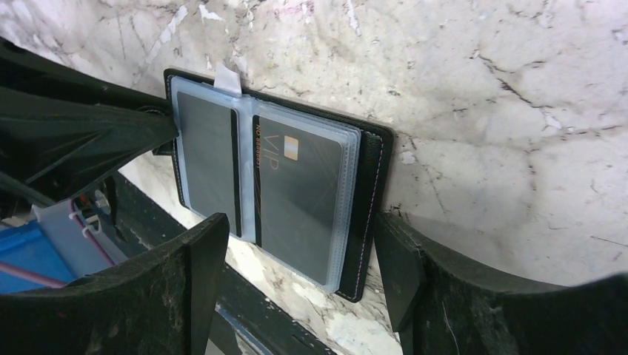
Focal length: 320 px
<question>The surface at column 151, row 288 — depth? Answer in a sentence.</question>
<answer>The surface at column 151, row 288 has a depth from the camera of 0.078 m.</answer>
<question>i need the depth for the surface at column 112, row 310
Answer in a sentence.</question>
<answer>The surface at column 112, row 310 lies at roughly 0.063 m from the camera.</answer>
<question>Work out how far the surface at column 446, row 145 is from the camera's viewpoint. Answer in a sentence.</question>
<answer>The estimated depth of the surface at column 446, row 145 from the camera is 0.123 m.</answer>
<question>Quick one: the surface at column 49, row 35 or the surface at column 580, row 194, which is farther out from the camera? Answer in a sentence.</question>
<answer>As for the surface at column 580, row 194 and the surface at column 49, row 35, the farther away is the surface at column 49, row 35.</answer>
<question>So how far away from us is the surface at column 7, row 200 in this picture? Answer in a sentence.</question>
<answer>The range from the camera to the surface at column 7, row 200 is 0.167 m.</answer>
